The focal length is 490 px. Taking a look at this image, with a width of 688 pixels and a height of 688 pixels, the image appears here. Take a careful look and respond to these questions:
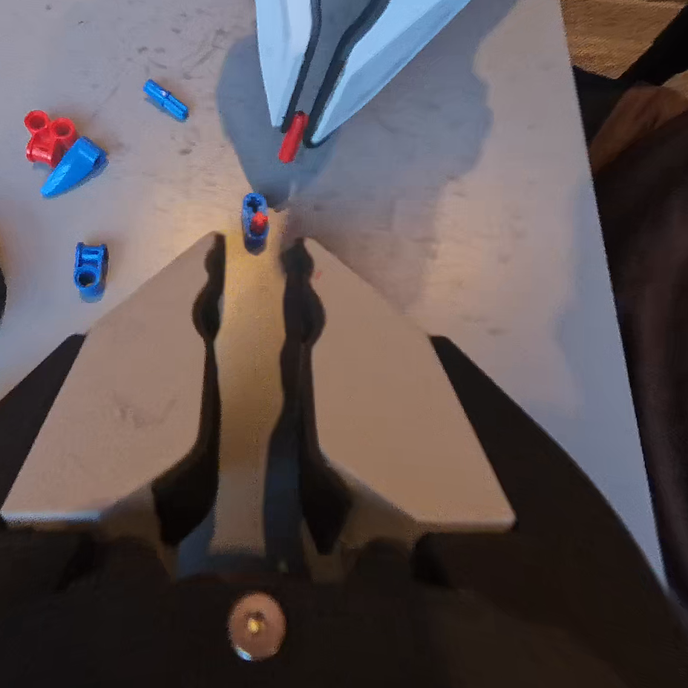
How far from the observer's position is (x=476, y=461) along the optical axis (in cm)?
7.8

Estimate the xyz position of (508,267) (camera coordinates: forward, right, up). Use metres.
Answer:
(0.174, 0.053, 0.028)

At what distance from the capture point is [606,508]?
0.07 m

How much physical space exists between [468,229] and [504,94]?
57 millimetres

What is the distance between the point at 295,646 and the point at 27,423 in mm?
51

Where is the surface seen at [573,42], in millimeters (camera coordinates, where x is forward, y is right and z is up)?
(1061, 477, 651)

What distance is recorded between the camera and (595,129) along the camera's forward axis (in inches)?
12.29

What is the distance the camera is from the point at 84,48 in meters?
0.14

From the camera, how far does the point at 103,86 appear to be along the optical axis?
0.467 feet

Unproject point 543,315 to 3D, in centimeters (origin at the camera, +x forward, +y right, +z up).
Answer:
(17.5, 6.4, 1.2)

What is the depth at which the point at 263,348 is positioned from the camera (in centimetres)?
14.8

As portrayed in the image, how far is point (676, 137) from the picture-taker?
23.1 centimetres

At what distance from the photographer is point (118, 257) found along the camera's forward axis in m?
0.14

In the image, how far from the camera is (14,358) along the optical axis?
0.13 meters
